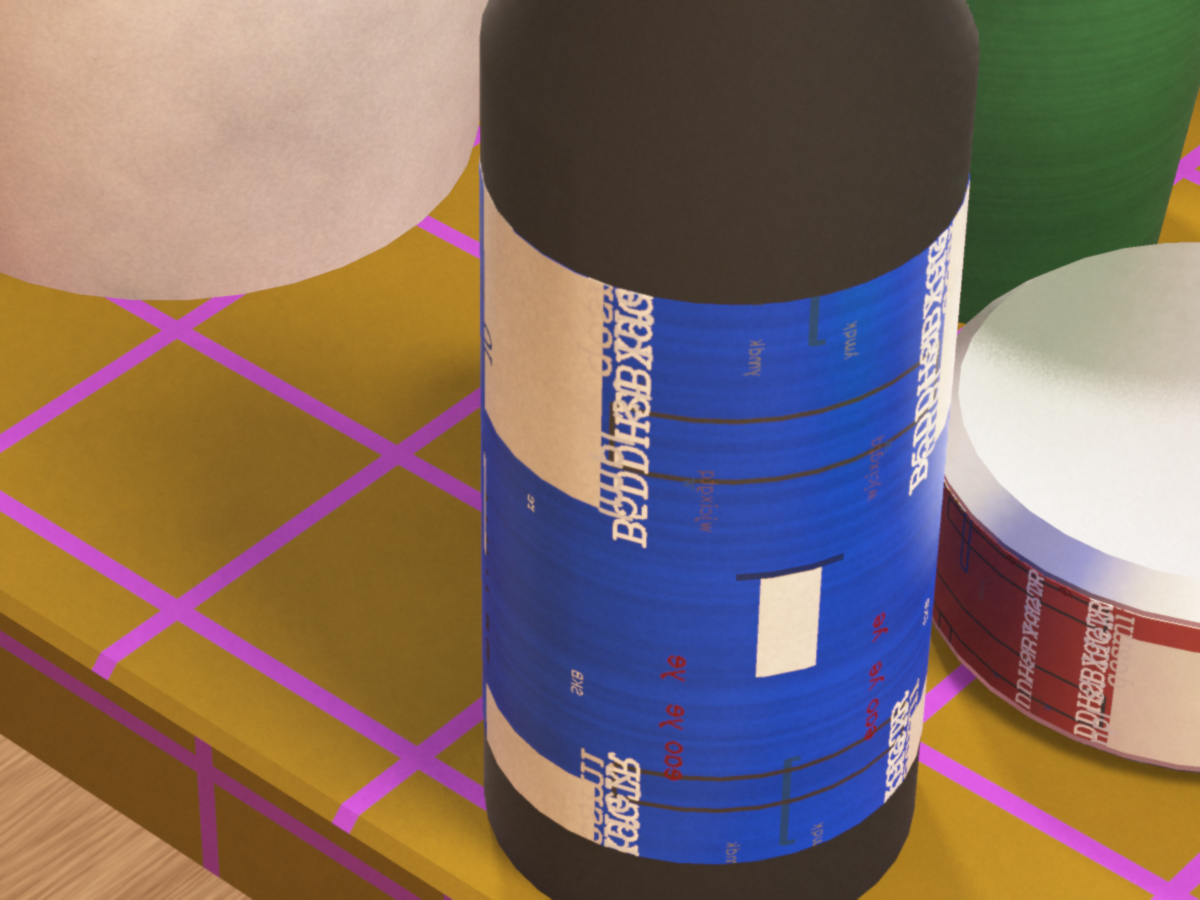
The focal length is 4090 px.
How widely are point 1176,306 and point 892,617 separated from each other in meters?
0.097

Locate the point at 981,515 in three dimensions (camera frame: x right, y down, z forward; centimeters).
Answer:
(5.2, 0.9, 55.9)

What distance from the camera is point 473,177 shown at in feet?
2.209

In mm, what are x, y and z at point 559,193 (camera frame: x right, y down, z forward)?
(-5, -30, 472)

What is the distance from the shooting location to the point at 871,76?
0.463 metres

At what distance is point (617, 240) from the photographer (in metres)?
0.470

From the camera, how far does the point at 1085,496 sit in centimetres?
55.7

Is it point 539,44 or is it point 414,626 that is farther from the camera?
point 414,626

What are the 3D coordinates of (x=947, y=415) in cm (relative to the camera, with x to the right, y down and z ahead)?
(4.4, -0.4, 51.2)

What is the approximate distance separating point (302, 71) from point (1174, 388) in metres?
0.141

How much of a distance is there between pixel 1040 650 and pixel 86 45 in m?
0.168

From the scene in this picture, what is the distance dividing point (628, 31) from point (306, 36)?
0.522ft

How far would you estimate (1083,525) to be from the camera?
1.812 ft

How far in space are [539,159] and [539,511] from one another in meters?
0.053

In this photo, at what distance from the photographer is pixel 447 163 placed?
26.07 inches

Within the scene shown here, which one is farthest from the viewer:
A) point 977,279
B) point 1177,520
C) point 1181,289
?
point 977,279

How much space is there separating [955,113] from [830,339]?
0.099 ft

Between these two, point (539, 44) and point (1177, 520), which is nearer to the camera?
point (539, 44)

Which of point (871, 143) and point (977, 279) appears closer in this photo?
point (871, 143)

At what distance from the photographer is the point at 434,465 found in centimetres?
61.5

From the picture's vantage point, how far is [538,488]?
50.2 cm

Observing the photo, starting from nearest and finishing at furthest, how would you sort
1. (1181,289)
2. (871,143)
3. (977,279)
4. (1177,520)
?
1. (871,143)
2. (1177,520)
3. (1181,289)
4. (977,279)

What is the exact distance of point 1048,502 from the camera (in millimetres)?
556
